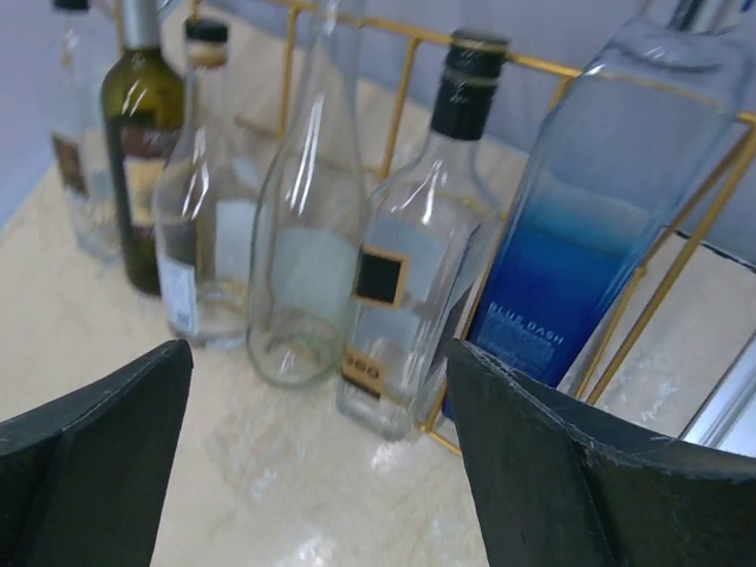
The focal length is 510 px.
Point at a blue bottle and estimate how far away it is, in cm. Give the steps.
Position in the image: (632, 130)
Edge pixels: (542, 125), (672, 214)
Size in the image = √((672 - 542)² + (214 - 125)²) = 158 px
Real size ≈ 6.3 cm
Distance from the camera = focal length × real size / size in the image = 510 × 6.3 / 158 = 20.3 cm
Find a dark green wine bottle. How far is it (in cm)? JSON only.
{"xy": [142, 85], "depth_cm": 38.4}
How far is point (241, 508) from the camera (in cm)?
45.0
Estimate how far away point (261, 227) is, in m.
0.376
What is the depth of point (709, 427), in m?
0.358
